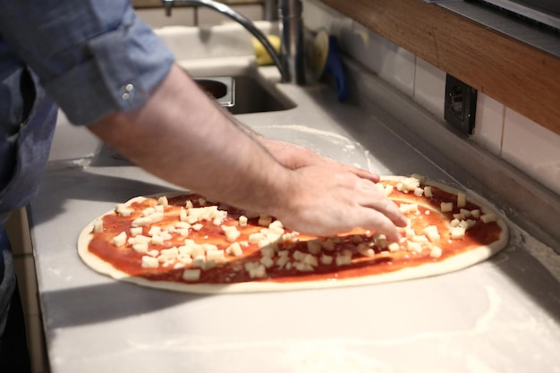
The pizza dough seen at 310,269 and the raw pizza base seen at 321,283 sit about 3 cm from each other.
The distance from the camera to the pizza dough seen at 310,269 is 121 cm.
The picture puts the raw pizza base seen at 321,283 at a depth of 118 cm.
